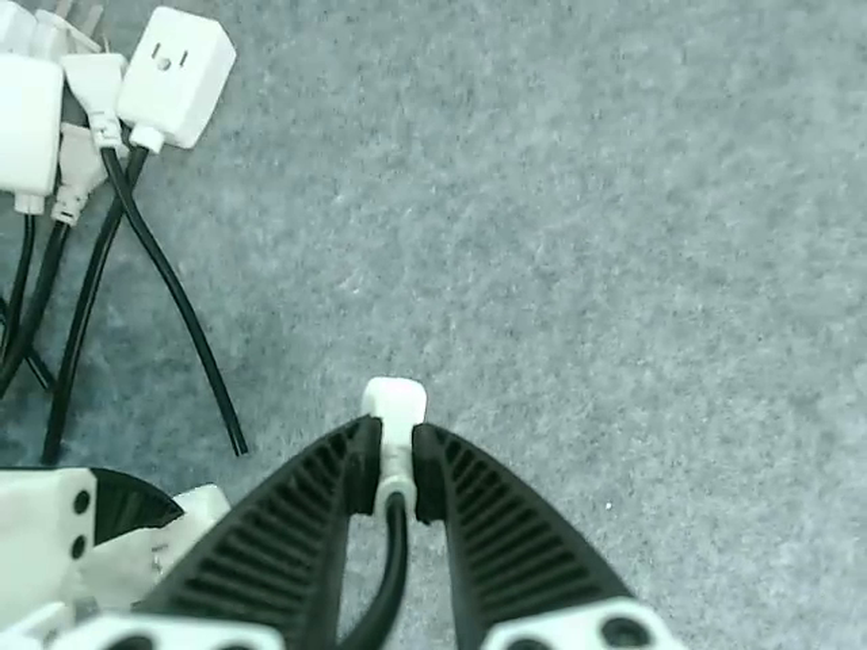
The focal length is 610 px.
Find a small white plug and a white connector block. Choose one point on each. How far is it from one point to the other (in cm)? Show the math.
Small white plug: at (95, 75), depth: about 21.0 cm
White connector block: at (31, 98), depth: about 20.8 cm
Gap in the image plane: about 2.3 cm
Depth gap = 21.0 - 20.8 = 0.2 cm
Distance = sqrt(gap in the image plane^2 + depth gap^2) = sqrt(2.3^2 + 0.2^2) = 2.3 cm
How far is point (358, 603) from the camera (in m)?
0.21
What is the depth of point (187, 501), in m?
0.18
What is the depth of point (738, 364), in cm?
21.4
